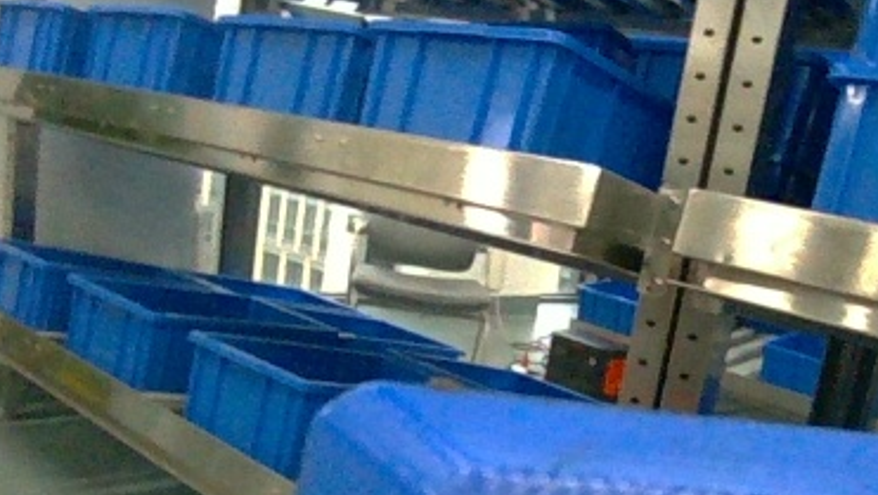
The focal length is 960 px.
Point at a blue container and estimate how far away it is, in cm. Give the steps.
Location: (533, 91)
Edge pixels: (508, 148), (534, 32)
Size in the image = √((534 - 508)² + (148 - 32)²) = 119 px
Physical size ≈ 14.2 cm
Depth = focal length · physical size / size in the image = 960 · 14.2 / 119 = 114.6 cm
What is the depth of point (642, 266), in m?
1.210
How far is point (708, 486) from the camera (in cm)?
6.5
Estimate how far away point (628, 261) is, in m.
1.220
